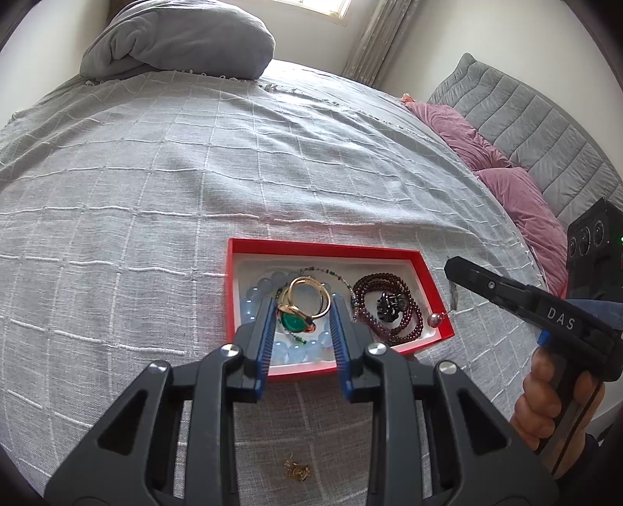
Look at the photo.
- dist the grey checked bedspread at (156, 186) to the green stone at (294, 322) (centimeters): 21.6
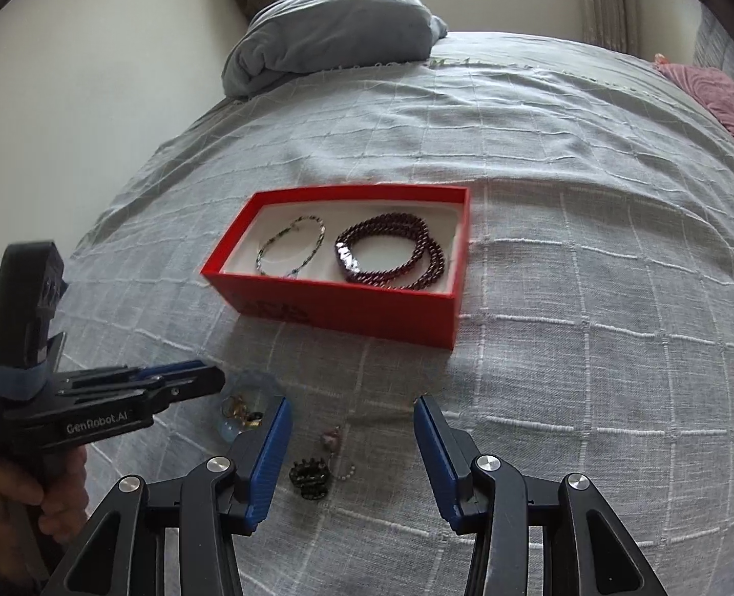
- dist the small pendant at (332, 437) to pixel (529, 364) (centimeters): 12.8
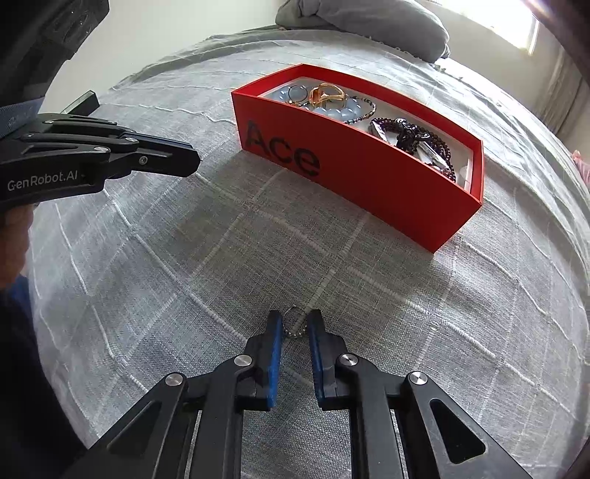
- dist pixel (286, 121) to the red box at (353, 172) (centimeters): 5.5
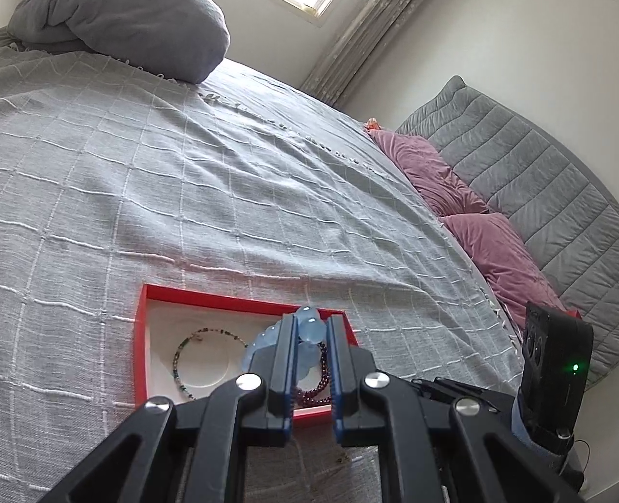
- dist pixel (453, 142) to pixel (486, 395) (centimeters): 155.2
